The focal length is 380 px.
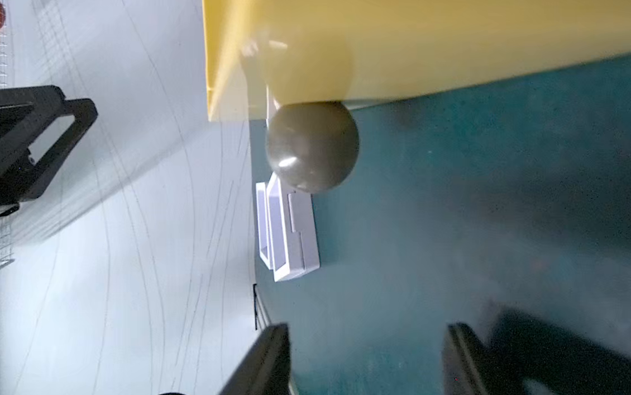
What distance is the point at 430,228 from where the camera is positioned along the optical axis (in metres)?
0.12

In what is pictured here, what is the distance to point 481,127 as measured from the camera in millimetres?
90

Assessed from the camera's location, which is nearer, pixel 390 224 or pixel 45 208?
pixel 390 224

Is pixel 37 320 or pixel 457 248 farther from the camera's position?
pixel 37 320

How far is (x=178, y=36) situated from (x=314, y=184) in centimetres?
61.0

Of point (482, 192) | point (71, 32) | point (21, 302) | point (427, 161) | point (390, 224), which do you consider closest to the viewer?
point (482, 192)

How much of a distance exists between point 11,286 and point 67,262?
8.0cm

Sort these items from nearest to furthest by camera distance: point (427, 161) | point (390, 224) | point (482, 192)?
point (482, 192) → point (427, 161) → point (390, 224)

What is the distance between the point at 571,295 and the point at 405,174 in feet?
0.22

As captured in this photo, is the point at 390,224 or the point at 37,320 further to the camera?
the point at 37,320

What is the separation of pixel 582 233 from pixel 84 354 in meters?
0.75

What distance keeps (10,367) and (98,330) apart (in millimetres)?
123

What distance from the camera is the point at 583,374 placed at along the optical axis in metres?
0.07

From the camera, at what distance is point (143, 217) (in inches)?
25.40

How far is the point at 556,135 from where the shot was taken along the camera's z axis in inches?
2.70

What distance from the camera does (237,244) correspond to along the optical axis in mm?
669

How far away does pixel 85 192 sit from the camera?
2.065 feet

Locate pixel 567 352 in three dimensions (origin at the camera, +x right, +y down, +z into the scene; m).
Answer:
(0.049, 0.027, 0.073)

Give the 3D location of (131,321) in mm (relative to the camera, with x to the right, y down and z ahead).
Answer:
(-289, 177, 667)

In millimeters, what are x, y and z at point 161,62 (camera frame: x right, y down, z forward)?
(-247, -207, 612)

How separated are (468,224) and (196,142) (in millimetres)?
594

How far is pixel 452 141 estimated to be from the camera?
0.335ft

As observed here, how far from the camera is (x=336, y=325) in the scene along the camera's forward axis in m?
0.22
